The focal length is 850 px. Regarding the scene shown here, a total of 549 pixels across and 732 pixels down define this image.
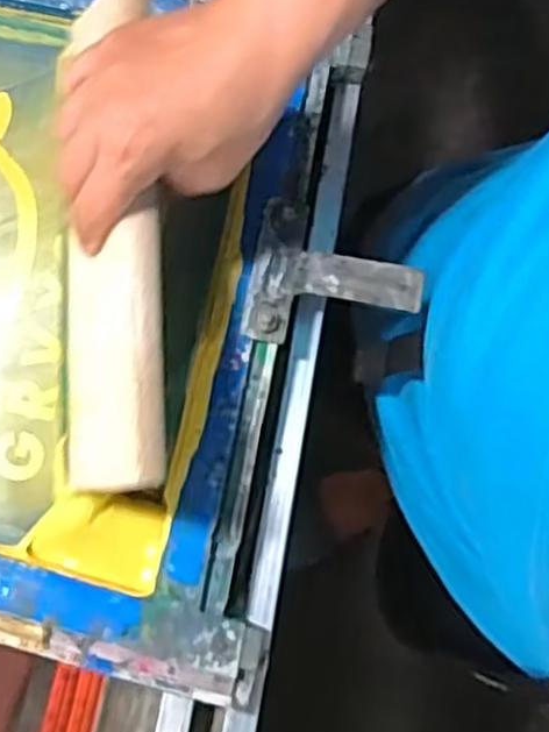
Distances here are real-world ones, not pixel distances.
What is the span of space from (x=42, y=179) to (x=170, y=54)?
0.585ft

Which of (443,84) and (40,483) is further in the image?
(443,84)

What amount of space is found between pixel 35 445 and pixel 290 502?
14.6 cm

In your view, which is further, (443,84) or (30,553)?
(443,84)

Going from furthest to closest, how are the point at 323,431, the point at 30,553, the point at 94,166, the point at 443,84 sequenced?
1. the point at 443,84
2. the point at 323,431
3. the point at 30,553
4. the point at 94,166

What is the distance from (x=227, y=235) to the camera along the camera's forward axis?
1.604 ft

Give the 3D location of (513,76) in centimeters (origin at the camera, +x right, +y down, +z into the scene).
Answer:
(40.6, -49.3, 144.6)

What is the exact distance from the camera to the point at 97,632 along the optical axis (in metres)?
0.455

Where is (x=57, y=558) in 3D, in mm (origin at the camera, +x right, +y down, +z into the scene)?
(-117, 100, 474)

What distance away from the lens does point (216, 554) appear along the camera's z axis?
1.538 ft

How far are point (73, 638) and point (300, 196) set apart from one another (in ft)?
0.870

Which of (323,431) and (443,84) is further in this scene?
(443,84)

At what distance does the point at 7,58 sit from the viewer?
517mm

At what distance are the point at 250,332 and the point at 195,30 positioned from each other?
0.177 m

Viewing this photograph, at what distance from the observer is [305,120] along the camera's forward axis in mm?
502

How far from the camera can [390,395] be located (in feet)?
1.928

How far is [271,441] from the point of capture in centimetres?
50.2

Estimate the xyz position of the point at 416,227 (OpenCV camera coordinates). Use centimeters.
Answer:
(9.7, -9.6, 59.3)

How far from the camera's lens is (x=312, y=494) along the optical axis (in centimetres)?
132.4

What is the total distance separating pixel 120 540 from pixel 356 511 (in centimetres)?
87.1

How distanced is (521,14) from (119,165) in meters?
1.195

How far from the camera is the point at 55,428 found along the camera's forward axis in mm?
491

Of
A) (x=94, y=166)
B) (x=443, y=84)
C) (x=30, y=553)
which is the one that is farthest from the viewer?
(x=443, y=84)
